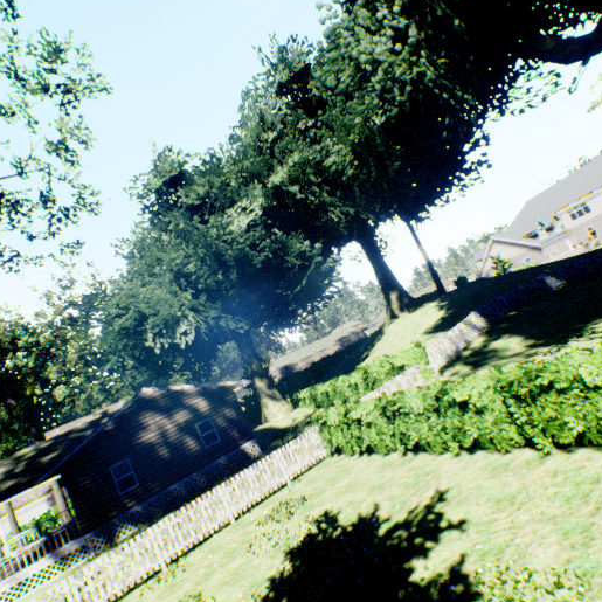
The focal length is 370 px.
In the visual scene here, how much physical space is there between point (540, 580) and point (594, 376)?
3631 millimetres

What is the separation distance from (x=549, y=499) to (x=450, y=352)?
15.0 metres

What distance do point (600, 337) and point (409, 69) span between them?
494 inches

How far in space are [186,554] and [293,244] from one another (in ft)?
66.5

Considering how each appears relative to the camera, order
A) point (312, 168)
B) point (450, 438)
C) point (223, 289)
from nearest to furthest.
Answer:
point (450, 438) → point (223, 289) → point (312, 168)

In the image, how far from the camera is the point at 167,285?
29238 millimetres

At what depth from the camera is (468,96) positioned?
48.6 ft

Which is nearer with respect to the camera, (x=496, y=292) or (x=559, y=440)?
(x=559, y=440)

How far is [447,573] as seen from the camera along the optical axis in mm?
6040

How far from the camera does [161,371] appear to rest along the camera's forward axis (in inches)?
1352

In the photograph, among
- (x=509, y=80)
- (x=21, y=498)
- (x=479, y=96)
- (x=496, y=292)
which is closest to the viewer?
(x=479, y=96)

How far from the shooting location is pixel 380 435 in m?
12.6

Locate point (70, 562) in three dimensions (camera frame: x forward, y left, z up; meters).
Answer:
(17.81, 11.33, -12.85)

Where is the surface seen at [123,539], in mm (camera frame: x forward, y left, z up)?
(18492, 9034, -12081)

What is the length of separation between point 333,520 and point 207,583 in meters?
3.64

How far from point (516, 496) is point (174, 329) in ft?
85.8

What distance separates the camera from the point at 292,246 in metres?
28.9

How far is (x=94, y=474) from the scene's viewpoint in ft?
63.7

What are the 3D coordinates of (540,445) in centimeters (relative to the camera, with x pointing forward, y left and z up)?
(805, -504, -307)

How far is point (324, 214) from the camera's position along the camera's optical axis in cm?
3437

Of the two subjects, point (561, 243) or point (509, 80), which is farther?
point (561, 243)

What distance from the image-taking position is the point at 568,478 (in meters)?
7.01

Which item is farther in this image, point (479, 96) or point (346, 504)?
point (479, 96)
